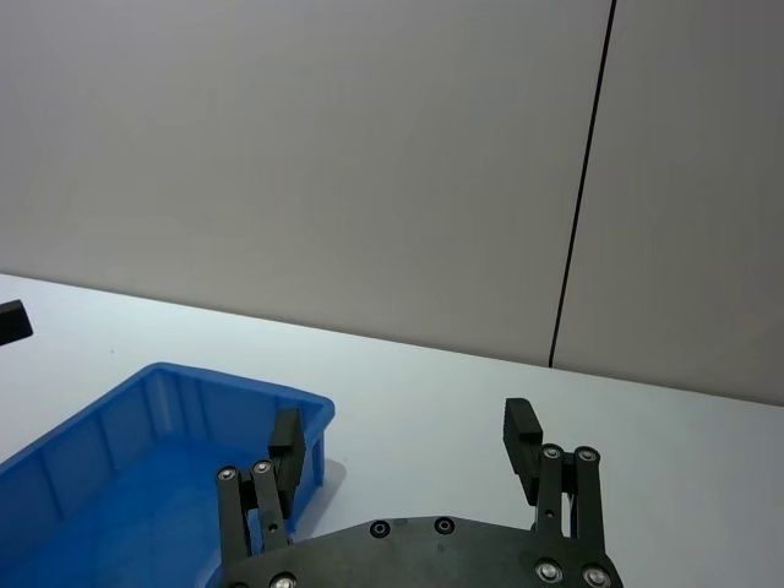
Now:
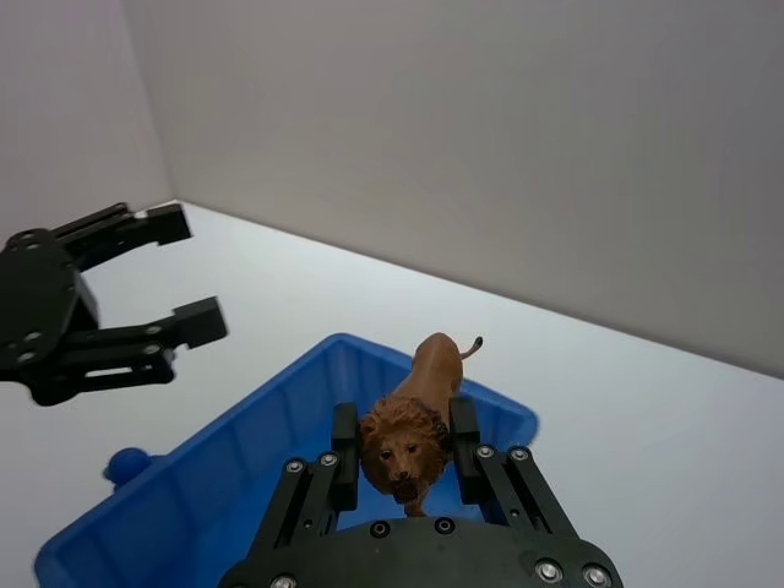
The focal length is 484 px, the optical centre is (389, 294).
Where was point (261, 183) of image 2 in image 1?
[72, 240]
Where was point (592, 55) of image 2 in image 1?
[361, 125]
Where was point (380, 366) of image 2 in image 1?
[198, 387]
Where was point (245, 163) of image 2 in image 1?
[52, 221]
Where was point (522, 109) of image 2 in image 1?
[314, 166]
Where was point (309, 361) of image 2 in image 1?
[126, 388]
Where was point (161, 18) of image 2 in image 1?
out of view
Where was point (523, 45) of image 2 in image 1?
[309, 116]
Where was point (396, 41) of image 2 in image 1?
[202, 108]
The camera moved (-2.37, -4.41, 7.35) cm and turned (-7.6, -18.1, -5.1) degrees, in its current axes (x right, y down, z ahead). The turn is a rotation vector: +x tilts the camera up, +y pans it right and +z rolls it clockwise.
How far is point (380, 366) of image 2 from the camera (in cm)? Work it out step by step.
Same point in image 1: (198, 387)
Lens distortion: small
With the camera's turn undone = (198, 387) rotated by (7.6, 18.1, 5.1) degrees = (357, 308)
Disparity in y = 308 - 366 = -58 px
Pixels from centre = 308 - 294 = 14 px
Depth = (focal length * move down - pixels from centre * move ahead) / disparity = (484 * (-4.41) - 14 * 7.35) / (-58) = (-2134.44 - 102.9) / (-58) = -2237.34 / (-58) = 38.6 cm
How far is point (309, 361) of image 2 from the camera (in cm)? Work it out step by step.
Same point in image 1: (126, 388)
Lens distortion: small
With the camera's turn undone = (126, 388) rotated by (7.6, 18.1, 5.1) degrees = (299, 301)
Disparity in y = 301 - 361 = -60 px
Pixels from centre = 301 - 294 = 7 px
Depth = (focal length * move down - pixels from centre * move ahead) / disparity = (484 * (-4.41) - 7 * 7.35) / (-60) = (-2134.44 - 51.45) / (-60) = -2185.89 / (-60) = 36.4 cm
